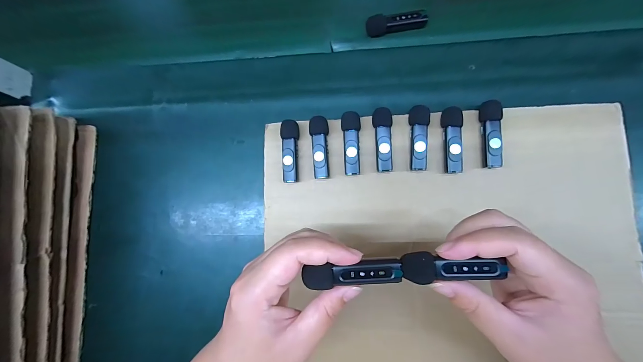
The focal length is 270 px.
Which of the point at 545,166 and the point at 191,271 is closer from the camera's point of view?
the point at 545,166

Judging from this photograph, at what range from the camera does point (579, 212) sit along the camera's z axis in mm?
246

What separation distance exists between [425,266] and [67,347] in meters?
0.376

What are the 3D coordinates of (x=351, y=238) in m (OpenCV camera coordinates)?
(0.031, 0.058, 0.275)

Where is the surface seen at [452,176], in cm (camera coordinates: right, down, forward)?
(13.1, -0.5, 27.1)

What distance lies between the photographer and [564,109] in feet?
0.858

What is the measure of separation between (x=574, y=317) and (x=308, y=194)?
21.5 centimetres

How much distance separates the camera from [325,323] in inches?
6.80

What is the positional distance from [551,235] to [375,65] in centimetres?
23.8

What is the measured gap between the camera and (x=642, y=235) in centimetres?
24.9

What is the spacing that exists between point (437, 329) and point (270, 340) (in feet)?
0.623

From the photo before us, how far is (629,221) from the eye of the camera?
24.5cm

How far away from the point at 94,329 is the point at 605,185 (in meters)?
0.535

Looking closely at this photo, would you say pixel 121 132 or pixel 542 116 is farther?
pixel 121 132

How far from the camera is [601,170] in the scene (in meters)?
0.248

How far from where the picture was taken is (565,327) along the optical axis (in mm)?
150

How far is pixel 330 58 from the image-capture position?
1.043 ft

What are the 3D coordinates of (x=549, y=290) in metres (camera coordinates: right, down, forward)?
(0.129, 0.062, 0.153)

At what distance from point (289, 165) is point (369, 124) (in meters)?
0.092

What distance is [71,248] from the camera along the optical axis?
11.56 inches

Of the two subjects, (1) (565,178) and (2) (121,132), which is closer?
(1) (565,178)
